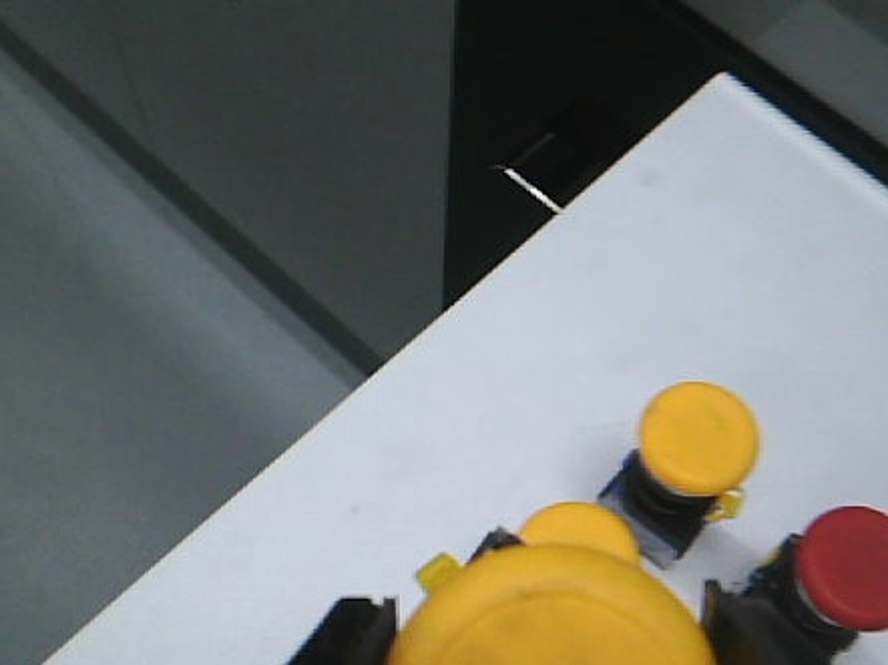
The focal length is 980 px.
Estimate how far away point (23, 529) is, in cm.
111.0
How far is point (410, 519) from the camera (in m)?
0.357
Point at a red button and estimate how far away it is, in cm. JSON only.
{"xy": [860, 573], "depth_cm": 28.5}
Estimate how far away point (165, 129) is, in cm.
110.8
